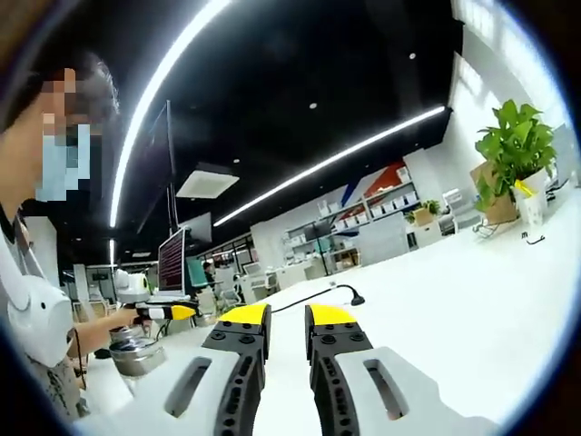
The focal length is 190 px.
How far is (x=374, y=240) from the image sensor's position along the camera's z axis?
4.736ft

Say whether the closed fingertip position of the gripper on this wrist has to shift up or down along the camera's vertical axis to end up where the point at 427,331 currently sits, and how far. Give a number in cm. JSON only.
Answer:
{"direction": "down", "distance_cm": 10.9}

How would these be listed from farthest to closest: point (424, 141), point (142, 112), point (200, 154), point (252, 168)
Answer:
1. point (424, 141)
2. point (252, 168)
3. point (200, 154)
4. point (142, 112)

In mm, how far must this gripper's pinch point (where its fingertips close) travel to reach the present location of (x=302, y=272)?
3594

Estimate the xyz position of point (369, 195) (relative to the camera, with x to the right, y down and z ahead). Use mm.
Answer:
(2233, -592, 4963)

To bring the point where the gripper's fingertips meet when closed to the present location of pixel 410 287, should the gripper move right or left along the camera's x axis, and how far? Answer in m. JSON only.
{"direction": "right", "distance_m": 0.294}

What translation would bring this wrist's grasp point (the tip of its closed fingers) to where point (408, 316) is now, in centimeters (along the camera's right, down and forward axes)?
(20.1, 12.0, 12.6)

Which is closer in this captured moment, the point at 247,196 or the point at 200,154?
the point at 200,154

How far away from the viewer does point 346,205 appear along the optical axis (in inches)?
212.59

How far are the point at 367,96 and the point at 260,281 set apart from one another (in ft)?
12.568

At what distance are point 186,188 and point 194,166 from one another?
50.1cm

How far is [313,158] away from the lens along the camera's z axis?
3642 mm

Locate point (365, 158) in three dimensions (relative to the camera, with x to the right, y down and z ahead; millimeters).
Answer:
(1881, -1436, 4266)

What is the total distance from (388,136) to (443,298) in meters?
4.282

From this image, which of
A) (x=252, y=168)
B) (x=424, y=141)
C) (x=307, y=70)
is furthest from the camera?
(x=424, y=141)

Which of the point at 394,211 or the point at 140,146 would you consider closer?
the point at 140,146

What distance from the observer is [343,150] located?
3.508 metres

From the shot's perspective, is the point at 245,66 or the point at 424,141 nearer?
the point at 245,66

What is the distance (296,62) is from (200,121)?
4.404 feet

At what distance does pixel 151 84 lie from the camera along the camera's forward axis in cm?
105.0

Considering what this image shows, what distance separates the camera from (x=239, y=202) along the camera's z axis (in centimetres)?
449.8

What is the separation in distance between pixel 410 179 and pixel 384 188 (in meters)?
0.797

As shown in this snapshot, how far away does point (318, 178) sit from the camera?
468.0 centimetres

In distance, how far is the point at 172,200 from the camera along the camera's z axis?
2.581 feet

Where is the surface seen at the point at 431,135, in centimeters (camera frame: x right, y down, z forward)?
(377.4, -214.5, 365.0)

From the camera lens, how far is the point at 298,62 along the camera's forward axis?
1561mm

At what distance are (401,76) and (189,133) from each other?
3.139 metres
